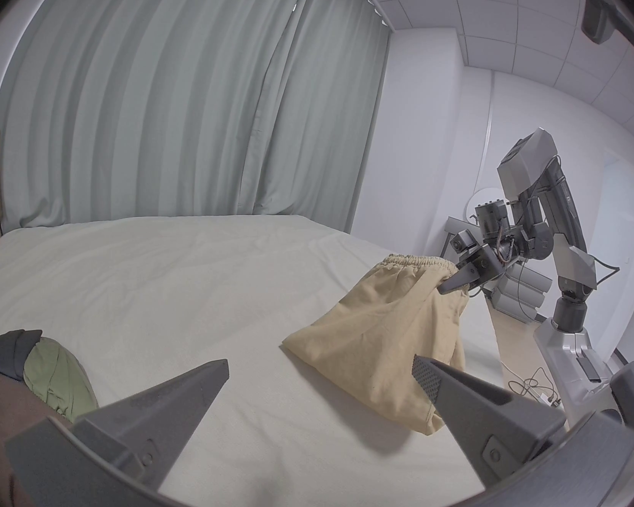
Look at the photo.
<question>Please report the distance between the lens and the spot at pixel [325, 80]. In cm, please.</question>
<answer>129.9</answer>
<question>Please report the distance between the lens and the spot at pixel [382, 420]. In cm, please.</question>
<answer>21.2</answer>
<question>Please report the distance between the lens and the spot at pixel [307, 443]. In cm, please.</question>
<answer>17.0</answer>
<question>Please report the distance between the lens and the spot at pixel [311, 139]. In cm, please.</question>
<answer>144.8</answer>
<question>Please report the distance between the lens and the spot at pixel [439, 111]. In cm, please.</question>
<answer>158.4</answer>
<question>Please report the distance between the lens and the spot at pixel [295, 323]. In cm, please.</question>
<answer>37.3</answer>
